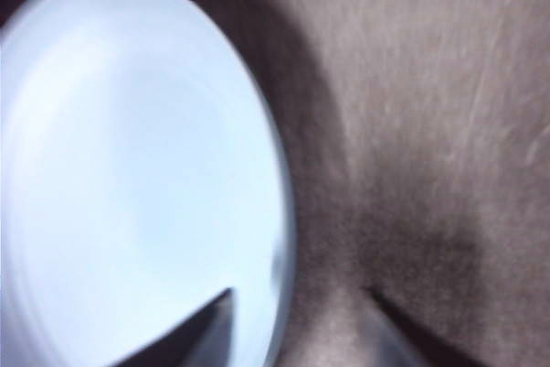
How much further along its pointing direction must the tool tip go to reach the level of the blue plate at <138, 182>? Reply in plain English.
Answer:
The axial distance from the jaws to the blue plate at <138, 182> is 7.1 centimeters.
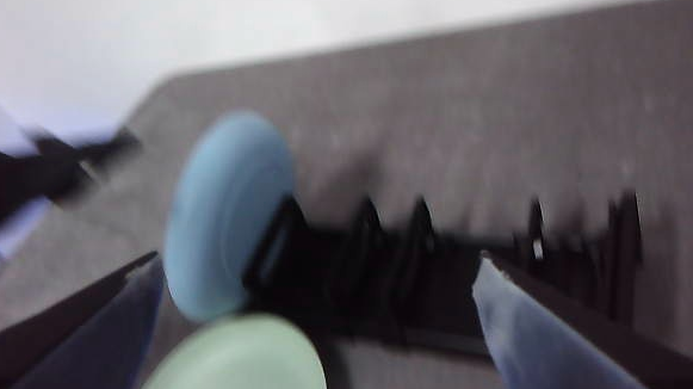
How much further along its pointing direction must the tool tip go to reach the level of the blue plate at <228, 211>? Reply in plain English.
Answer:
The axial distance from the jaws to the blue plate at <228, 211> is 28.9 centimeters.
